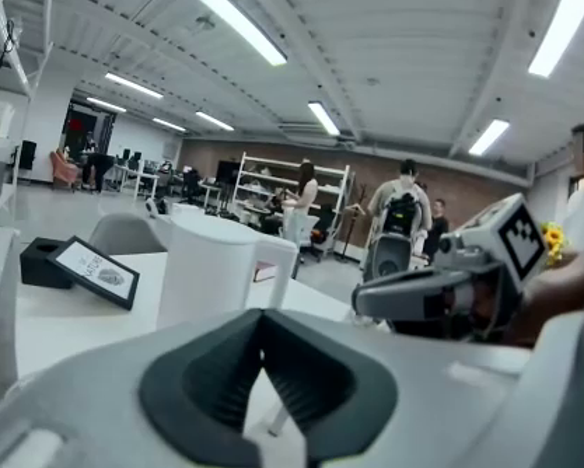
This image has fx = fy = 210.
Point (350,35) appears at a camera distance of 1.66 meters.
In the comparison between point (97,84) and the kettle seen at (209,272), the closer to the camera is the kettle seen at (209,272).
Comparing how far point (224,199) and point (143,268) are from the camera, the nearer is point (143,268).
